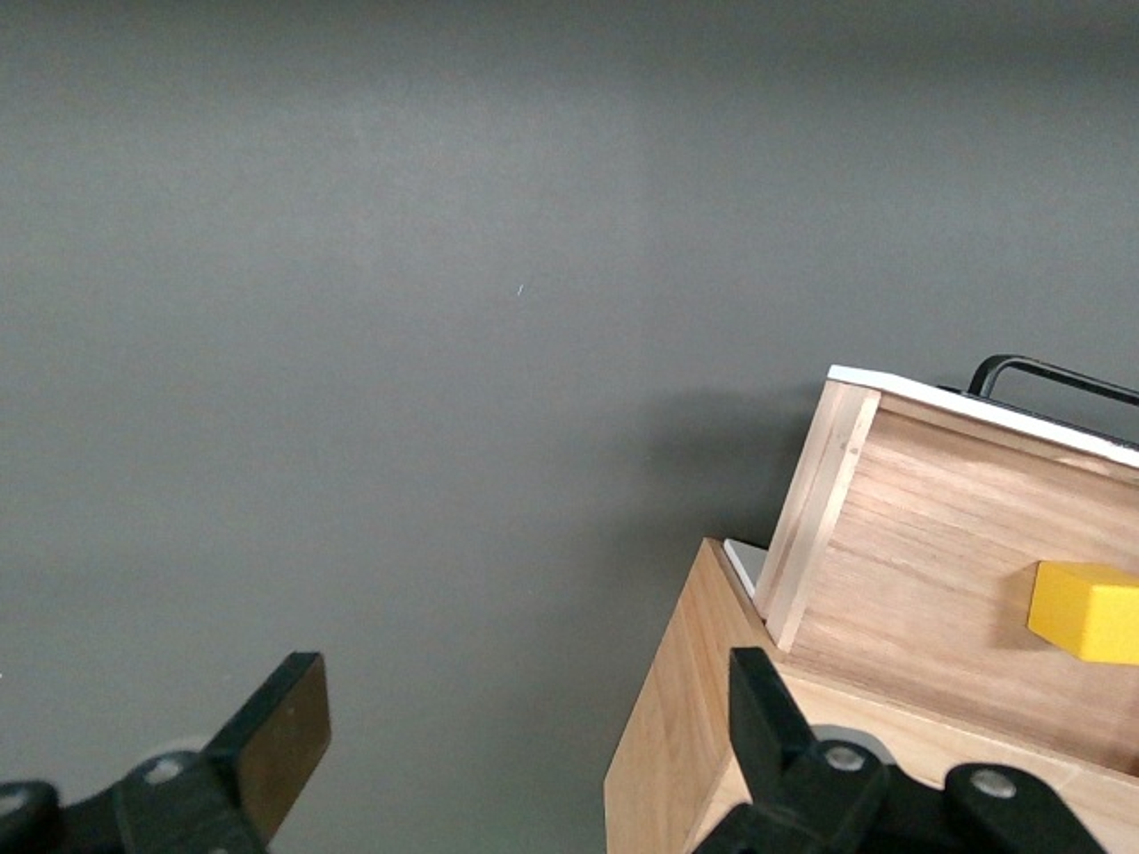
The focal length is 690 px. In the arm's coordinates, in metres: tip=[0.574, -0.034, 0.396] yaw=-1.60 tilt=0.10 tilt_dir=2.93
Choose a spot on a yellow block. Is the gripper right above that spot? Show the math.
Yellow block: at (1086, 604)
Going straight down, the gripper lands at: (571, 417)
Gap right in the picture ≈ 0.318 m
Gap up in the picture ≈ -0.094 m
Picture right, in the arm's axes = (cos(yaw), sin(yaw)) = (cos(-1.60), sin(-1.60)) = (-0.029, -1.000)
Picture up, in the arm's axes = (-sin(yaw), cos(yaw)) = (1.000, -0.029)
Move = gap right * picture right + gap up * picture up = 0.318 * (-0.029, -1.000) + (-0.094) * (1.000, -0.029) = (-0.103, -0.315) m
Goal = tip + move = (0.574, -0.034) + (-0.103, -0.315) = (0.471, -0.349) m
Distance to move = sqrt((-0.103)^2 + (-0.315)^2) = 0.331 m
Lined up (within 0.02 m)? 0.331 >= 0.02, so no
